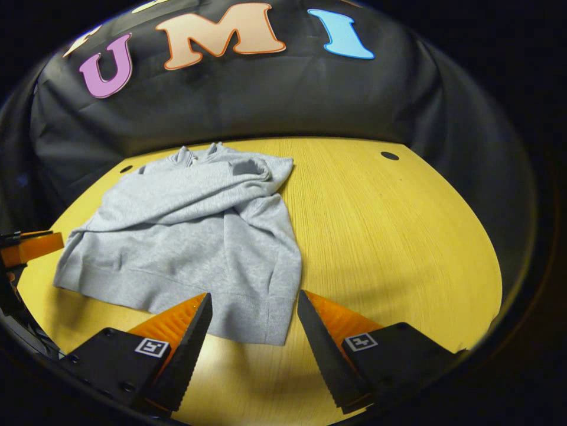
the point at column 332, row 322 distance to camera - 0.096m
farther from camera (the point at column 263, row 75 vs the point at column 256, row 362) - The point at column 263, row 75
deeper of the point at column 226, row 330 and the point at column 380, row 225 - The point at column 380, row 225
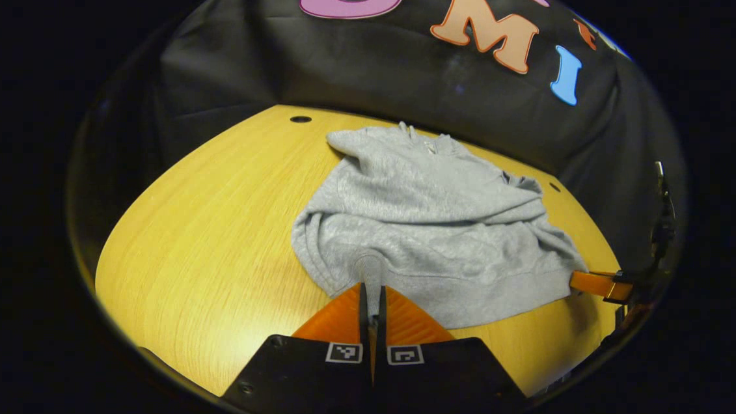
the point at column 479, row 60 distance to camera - 0.352m
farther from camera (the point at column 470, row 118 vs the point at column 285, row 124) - The point at column 470, row 118
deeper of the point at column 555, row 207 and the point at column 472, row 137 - The point at column 472, row 137
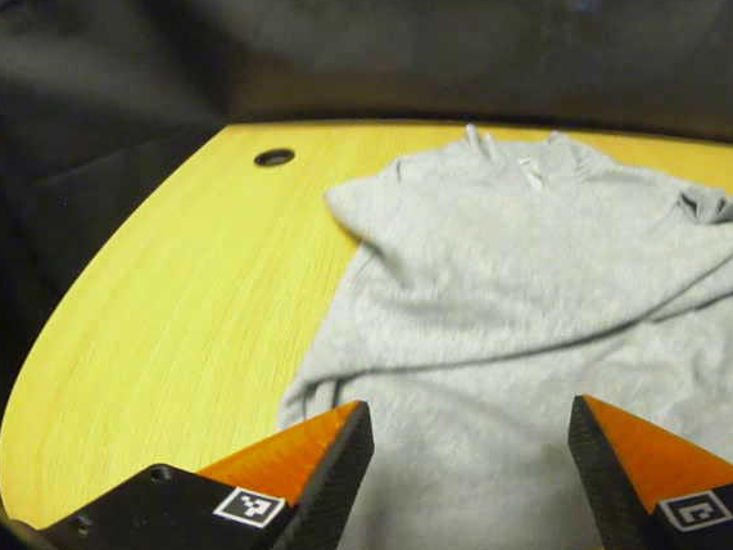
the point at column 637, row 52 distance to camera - 0.375m
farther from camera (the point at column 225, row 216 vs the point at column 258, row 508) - The point at column 225, row 216
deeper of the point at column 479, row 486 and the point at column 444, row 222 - The point at column 444, row 222
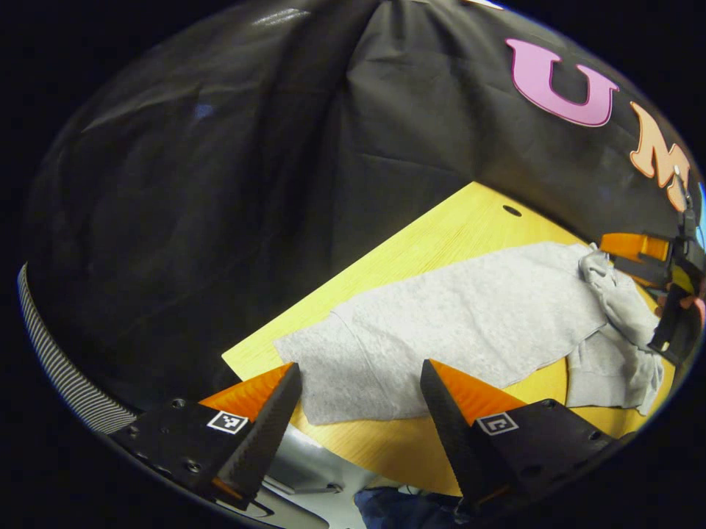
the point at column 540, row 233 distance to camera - 0.394m
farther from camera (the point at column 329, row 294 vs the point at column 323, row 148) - The point at column 323, row 148
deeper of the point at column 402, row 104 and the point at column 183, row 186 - The point at column 402, row 104
